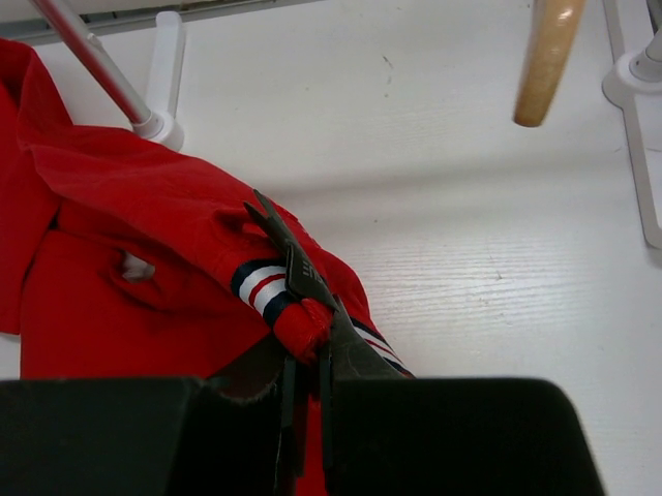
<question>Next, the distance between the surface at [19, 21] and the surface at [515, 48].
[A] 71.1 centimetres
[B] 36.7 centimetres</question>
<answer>A</answer>
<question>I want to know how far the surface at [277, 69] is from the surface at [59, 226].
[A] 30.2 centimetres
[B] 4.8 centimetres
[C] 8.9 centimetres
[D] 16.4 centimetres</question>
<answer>A</answer>
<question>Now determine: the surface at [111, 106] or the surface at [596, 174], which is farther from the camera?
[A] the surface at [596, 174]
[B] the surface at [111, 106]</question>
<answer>B</answer>
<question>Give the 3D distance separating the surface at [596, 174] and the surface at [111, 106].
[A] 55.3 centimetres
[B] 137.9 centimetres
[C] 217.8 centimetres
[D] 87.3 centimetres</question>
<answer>A</answer>
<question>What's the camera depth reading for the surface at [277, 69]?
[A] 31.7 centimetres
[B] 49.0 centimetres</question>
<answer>B</answer>
